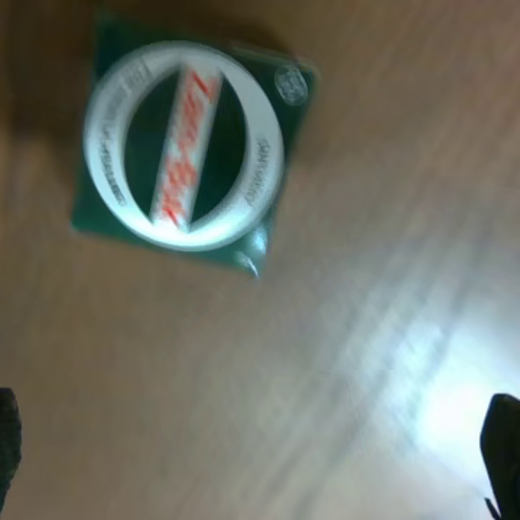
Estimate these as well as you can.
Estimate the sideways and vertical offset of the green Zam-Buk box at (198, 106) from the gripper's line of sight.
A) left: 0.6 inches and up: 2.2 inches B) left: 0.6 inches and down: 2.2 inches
A)

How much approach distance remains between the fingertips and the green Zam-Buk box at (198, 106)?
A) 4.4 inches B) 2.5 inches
B)

